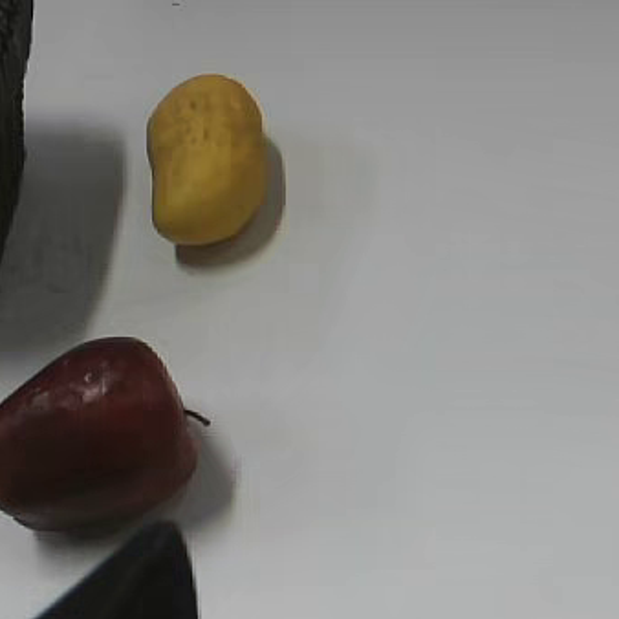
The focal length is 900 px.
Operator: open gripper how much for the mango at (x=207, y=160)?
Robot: The mango at (x=207, y=160) has a width of 60mm.
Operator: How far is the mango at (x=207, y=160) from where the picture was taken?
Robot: In this image, the depth of the mango at (x=207, y=160) is roughly 447mm.
